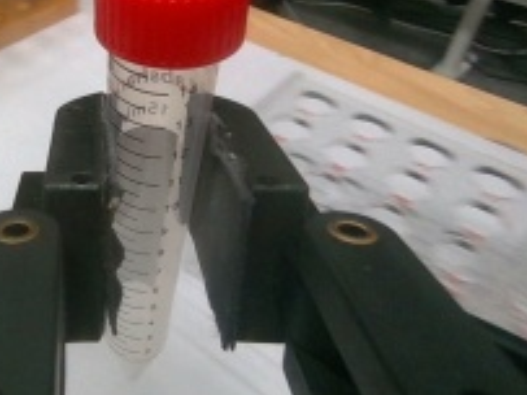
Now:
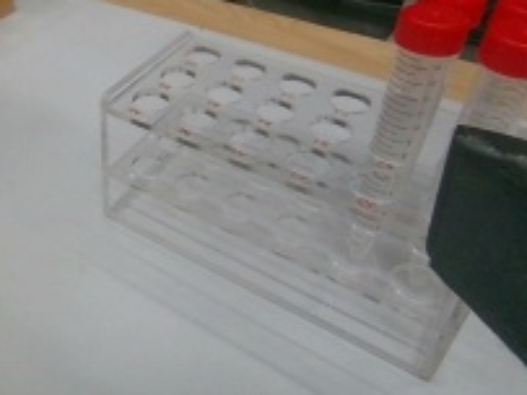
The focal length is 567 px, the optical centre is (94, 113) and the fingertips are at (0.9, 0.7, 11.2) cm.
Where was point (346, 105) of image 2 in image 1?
[493, 186]
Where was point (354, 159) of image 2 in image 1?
[514, 262]
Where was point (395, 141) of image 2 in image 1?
out of view
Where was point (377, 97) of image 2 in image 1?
out of view
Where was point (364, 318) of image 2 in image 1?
out of view
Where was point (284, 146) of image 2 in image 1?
[425, 232]
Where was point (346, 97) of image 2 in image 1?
[492, 176]
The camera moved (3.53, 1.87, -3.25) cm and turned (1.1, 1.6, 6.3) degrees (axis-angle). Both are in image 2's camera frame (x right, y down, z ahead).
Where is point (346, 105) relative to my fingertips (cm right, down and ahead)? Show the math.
Same point in image 1: (493, 186)
Lens distortion: small
Corrected for the turn = (493, 186) rotated by (-1.1, -1.6, -6.3) degrees = (477, 153)
Shift in x = 477 - 346 = 131 px
Pixels from centre = 477 - 94 = 383 px
Depth = (focal length * move right - pixels from centre * move ahead) / shift = (567 * 3.53 - 383 * (-3.25)) / 131 = (2001.51 - (-1244.75)) / 131 = 3246.26 / 131 = 24.8 cm
Right of the camera = (x - centre x) * depth / focal length = (346 - 94) * 24.8 / 567 = 11.0 cm
Down from the camera = (y - centre y) * depth / focal length = (105 - 113) * 24.8 / 567 = -0.3 cm
Offset = (right, down, depth) - fingertips = (11.0, -0.3, 24.8) - (0.9, 0.7, 11.2) = (10.1, -1.0, 13.6) cm
Between the fingers? no
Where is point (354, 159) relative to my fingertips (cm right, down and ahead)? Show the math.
Same point in image 1: (514, 262)
Lens distortion: small
Corrected for the turn = (514, 262) rotated by (-1.1, -1.6, -6.3) degrees = (506, 225)
Shift in x = 506 - 354 = 152 px
Pixels from centre = 506 - 94 = 412 px
Depth = (focal length * move right - pixels from centre * move ahead) / shift = (567 * 3.53 - 412 * (-3.25)) / 152 = (2001.51 - (-1339)) / 152 = 3340.51 / 152 = 22.0 cm
Right of the camera = (x - centre x) * depth / focal length = (354 - 94) * 22.0 / 567 = 10.1 cm
Down from the camera = (y - centre y) * depth / focal length = (159 - 113) * 22.0 / 567 = 1.8 cm
Offset = (right, down, depth) - fingertips = (10.1, 1.8, 22.0) - (0.9, 0.7, 11.2) = (9.2, 1.1, 10.8) cm
Between the fingers? no
